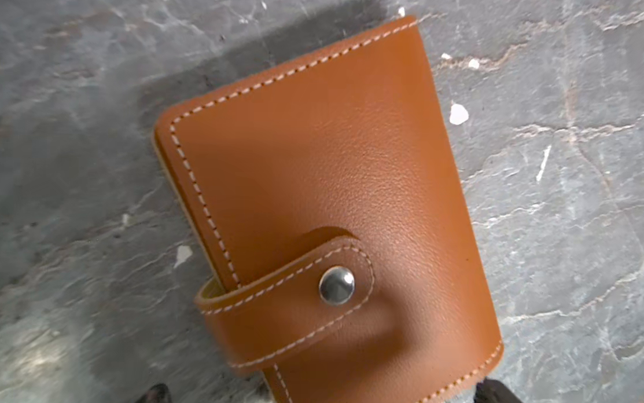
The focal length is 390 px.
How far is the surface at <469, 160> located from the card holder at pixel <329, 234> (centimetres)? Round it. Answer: 6 centimetres
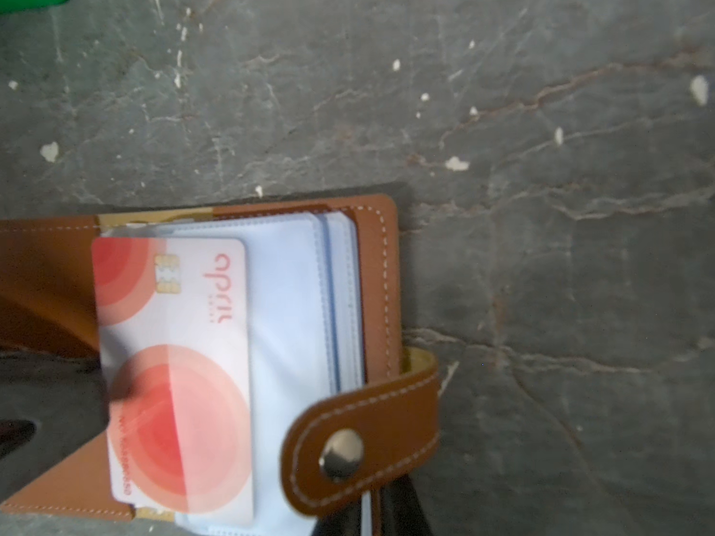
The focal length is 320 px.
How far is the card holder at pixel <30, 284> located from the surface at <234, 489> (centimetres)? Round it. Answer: 10 centimetres
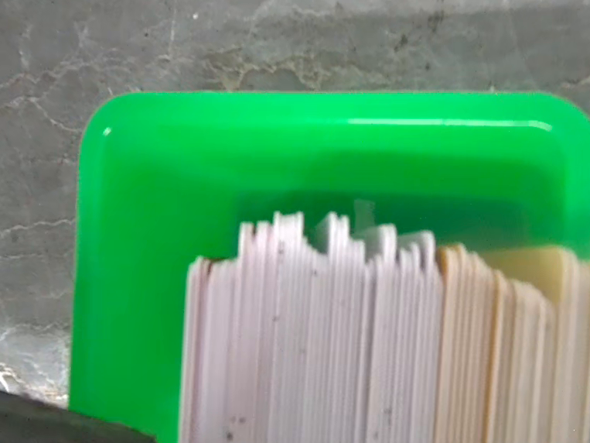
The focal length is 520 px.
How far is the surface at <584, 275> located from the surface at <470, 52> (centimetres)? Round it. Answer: 7 centimetres
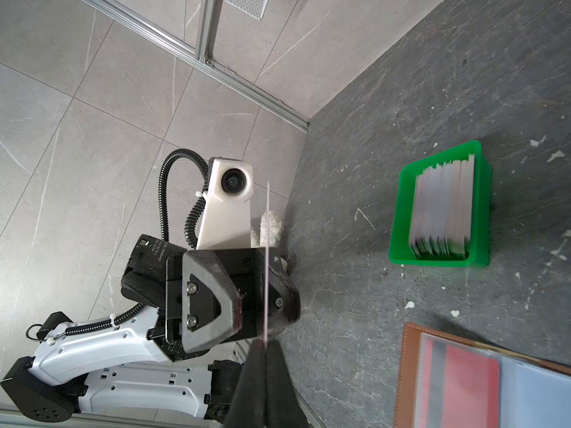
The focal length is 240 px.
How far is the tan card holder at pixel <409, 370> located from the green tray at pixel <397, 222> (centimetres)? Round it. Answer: 16 centimetres
